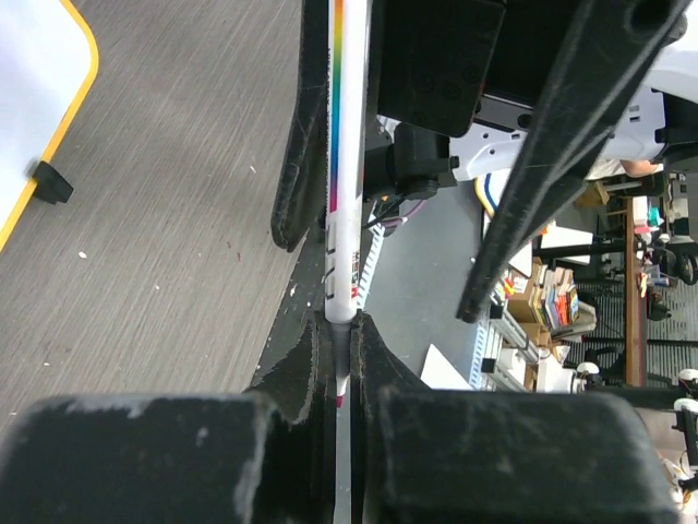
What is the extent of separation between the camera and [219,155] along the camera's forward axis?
415mm

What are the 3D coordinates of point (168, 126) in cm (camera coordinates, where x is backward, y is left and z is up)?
(-37.6, 16.1, 12.2)

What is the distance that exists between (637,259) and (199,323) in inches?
127.20

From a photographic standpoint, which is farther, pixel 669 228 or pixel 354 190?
pixel 669 228

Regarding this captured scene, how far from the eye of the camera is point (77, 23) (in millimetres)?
283

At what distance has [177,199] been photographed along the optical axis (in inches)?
14.86

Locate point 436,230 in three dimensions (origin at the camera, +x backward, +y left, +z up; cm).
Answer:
(-73.4, -14.8, 5.7)

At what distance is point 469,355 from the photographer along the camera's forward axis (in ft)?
2.622

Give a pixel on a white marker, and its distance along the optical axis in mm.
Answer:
[346,164], 114 mm

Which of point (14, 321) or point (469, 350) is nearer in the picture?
point (14, 321)

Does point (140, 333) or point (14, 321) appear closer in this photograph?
point (14, 321)

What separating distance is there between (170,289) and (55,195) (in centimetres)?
11.5

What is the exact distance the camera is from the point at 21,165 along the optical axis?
261mm

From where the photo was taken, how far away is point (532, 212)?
0.108 m

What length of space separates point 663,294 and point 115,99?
3.997 meters

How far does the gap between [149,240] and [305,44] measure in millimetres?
288

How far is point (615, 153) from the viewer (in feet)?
1.305

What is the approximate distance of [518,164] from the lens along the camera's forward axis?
10.6 cm
